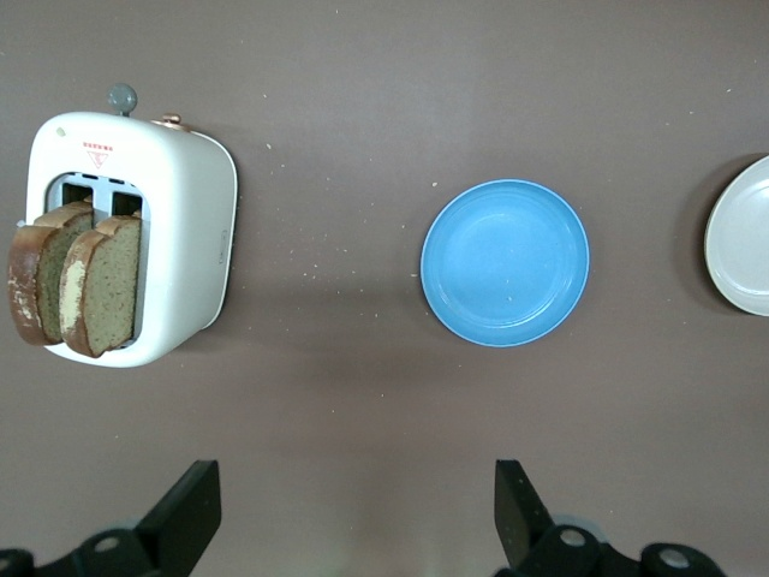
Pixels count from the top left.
Input: Compute the position of the white toaster relative to the camera in inches. Axis convention: x forward, y right, z up.
Output: (15.7, -7.4, 2.0)
